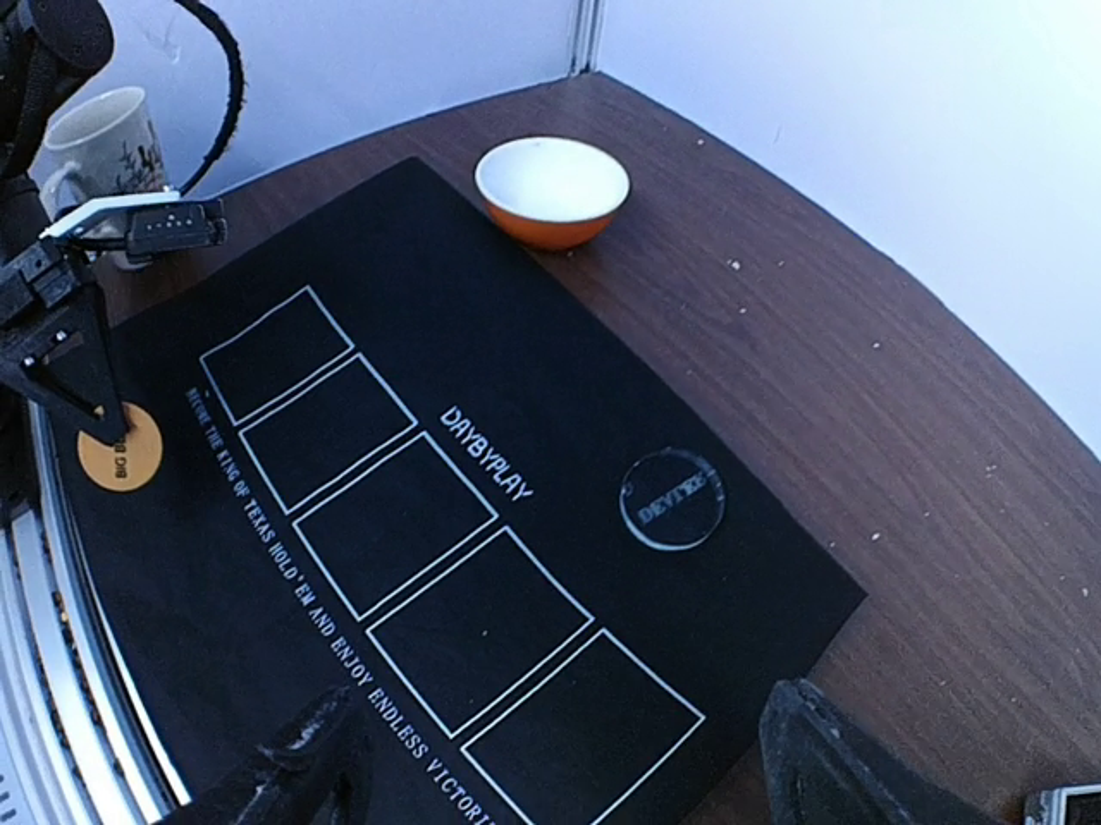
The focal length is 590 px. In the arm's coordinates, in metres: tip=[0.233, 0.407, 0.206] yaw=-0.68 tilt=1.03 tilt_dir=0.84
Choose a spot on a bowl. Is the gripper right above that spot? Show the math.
Bowl: at (553, 189)
Going straight down, the gripper lands at: (529, 754)
Gap right in the picture: about 0.010 m
Gap up in the picture: about 0.415 m
Picture right, in the arm's axes = (cos(yaw), sin(yaw)) = (cos(-0.68), sin(-0.68)) = (0.778, -0.629)
Picture up, in the arm's axes = (-sin(yaw), cos(yaw)) = (0.629, 0.778)
Move = gap right * picture right + gap up * picture up = 0.010 * (0.778, -0.629) + 0.415 * (0.629, 0.778) = (0.269, 0.317) m
Goal = tip + move = (0.233, 0.407) + (0.269, 0.317) = (0.502, 0.724) m
Distance to move = sqrt(0.269^2 + 0.317^2) = 0.416 m
Lined up (within 0.02 m)? 0.416 >= 0.02, so no
